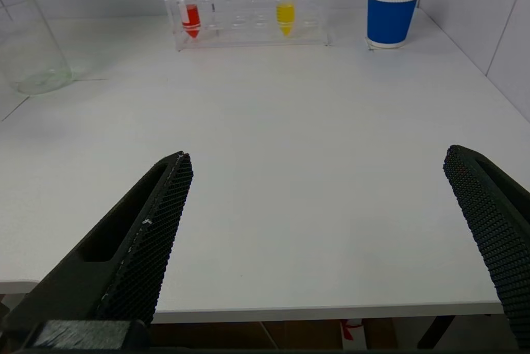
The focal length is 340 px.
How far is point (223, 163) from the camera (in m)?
0.32
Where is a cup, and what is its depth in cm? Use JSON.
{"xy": [389, 32], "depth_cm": 47.9}
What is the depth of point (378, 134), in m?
0.34
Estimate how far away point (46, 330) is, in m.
0.06
